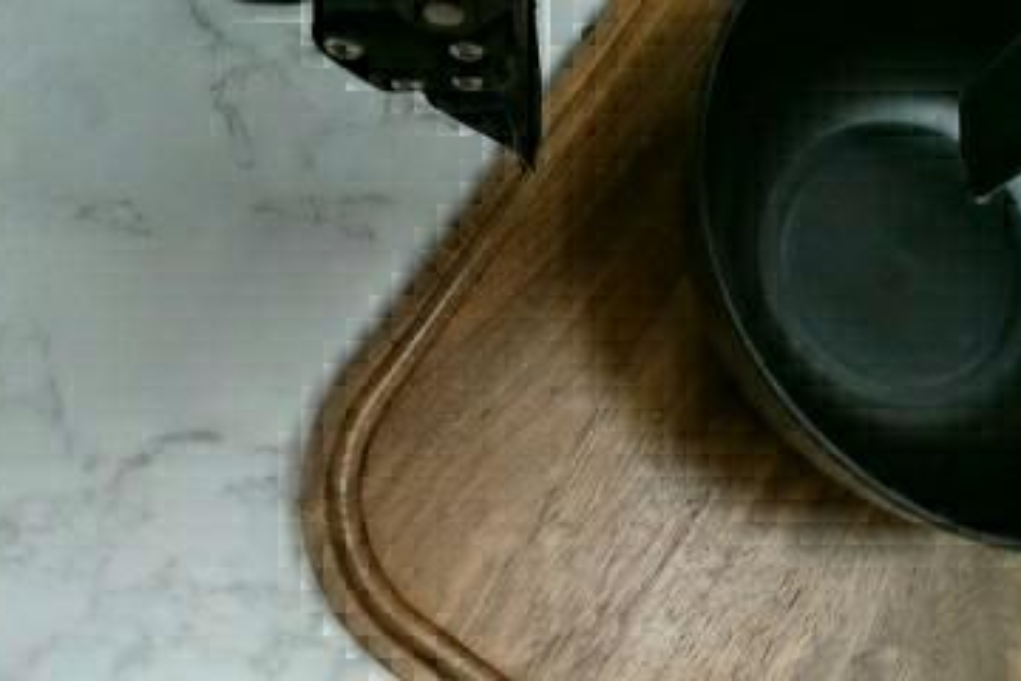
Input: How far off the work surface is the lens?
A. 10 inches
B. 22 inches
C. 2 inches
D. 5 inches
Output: A
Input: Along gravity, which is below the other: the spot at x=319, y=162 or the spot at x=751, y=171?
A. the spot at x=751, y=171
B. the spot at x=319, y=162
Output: B
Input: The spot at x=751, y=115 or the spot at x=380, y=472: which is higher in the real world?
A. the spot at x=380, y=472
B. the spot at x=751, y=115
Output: B
